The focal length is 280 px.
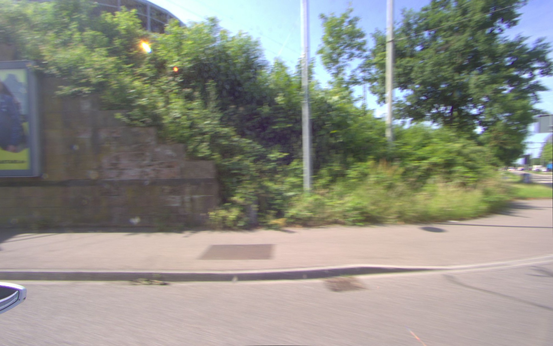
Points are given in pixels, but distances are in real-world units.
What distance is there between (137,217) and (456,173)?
1052 cm

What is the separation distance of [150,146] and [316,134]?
20.4ft

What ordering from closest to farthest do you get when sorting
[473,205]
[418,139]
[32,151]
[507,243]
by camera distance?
[507,243], [32,151], [473,205], [418,139]

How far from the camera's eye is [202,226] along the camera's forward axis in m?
7.13

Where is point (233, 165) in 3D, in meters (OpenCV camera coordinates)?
(-1.23, -0.36, 8.05)

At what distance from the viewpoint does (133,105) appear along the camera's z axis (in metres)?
7.84

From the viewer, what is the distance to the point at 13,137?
7225 mm

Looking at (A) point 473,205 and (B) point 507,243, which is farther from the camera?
(A) point 473,205

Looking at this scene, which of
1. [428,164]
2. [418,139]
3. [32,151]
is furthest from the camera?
[418,139]

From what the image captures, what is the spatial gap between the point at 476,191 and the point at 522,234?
3538 mm

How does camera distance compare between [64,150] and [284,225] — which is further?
[64,150]

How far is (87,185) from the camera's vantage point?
7.34 m

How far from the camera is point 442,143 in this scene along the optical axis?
1163 cm

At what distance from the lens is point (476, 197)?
927cm

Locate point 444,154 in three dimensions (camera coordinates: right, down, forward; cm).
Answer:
(677, -90, 1140)

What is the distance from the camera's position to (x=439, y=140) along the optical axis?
11.3m

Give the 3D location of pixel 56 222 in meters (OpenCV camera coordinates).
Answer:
(-5.79, 1.12, 7.42)

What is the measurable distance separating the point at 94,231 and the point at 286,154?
19.0 feet

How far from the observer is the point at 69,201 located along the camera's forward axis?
291 inches

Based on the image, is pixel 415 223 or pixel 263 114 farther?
pixel 263 114

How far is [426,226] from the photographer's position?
290 inches

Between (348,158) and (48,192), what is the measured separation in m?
8.93

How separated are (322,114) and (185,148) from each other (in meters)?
5.53
